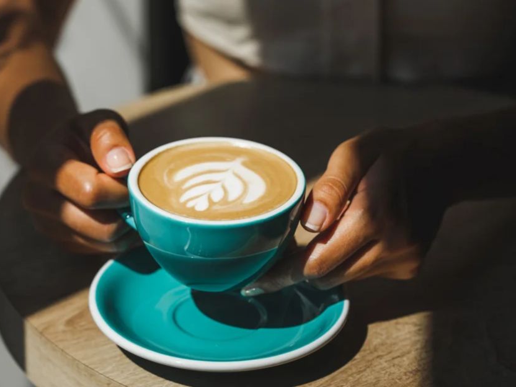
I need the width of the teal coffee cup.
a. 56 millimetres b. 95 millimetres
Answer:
b
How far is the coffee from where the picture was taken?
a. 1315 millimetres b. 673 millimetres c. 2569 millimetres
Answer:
b
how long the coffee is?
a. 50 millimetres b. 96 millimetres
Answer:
b
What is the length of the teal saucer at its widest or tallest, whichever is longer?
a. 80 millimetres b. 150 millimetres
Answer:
b
